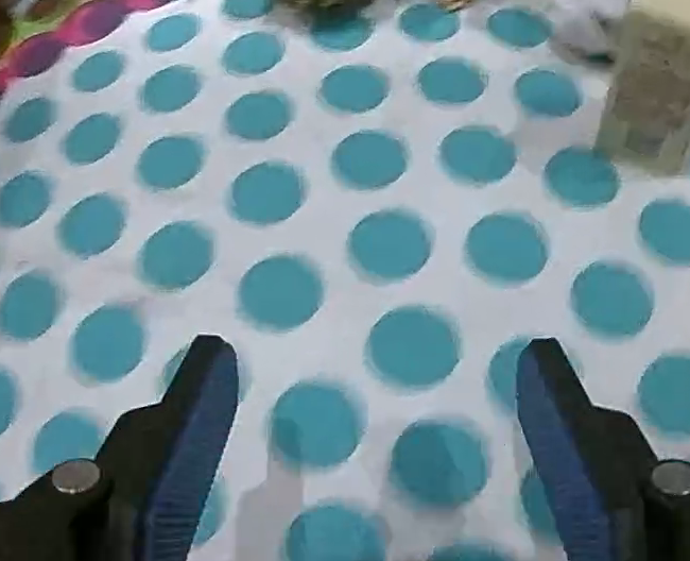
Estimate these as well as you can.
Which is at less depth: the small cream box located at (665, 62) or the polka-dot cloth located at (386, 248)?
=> the small cream box
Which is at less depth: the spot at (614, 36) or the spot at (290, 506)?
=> the spot at (290, 506)
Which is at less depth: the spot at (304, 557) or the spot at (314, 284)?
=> the spot at (304, 557)
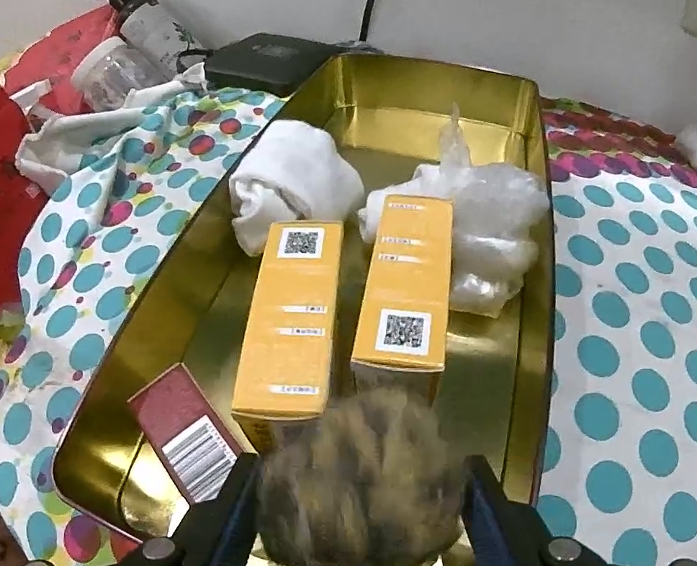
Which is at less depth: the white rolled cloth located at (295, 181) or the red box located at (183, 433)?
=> the red box
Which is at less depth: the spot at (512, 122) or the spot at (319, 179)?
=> the spot at (319, 179)
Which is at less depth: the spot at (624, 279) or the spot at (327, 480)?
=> the spot at (327, 480)
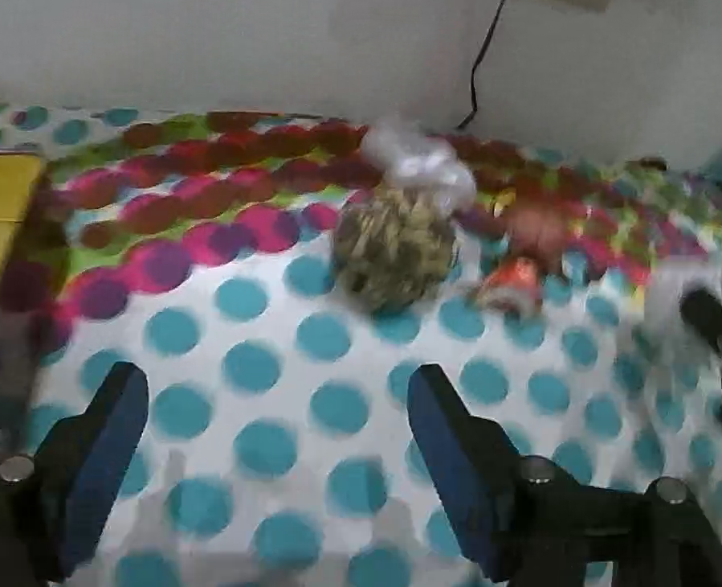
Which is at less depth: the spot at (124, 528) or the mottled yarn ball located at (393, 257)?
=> the spot at (124, 528)
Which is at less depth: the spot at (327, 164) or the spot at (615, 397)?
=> the spot at (615, 397)
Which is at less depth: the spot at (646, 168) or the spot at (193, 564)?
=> the spot at (193, 564)
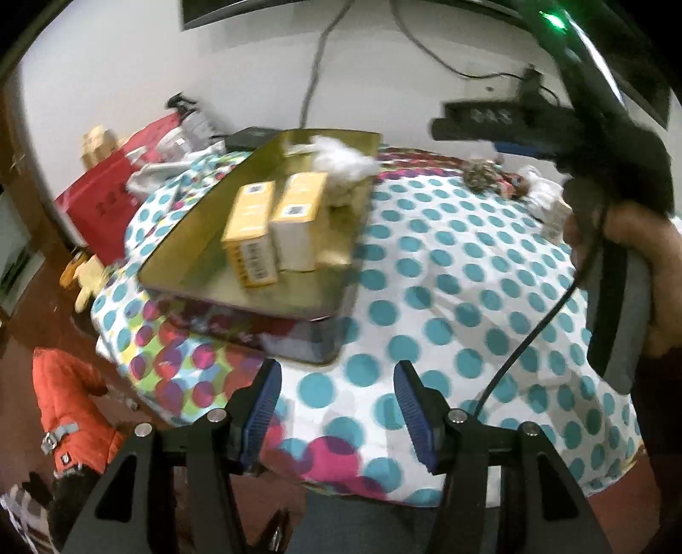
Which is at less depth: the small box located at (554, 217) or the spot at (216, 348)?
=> the spot at (216, 348)
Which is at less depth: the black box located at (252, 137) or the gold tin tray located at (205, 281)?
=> the gold tin tray
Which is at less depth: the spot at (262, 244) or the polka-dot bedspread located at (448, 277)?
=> the spot at (262, 244)
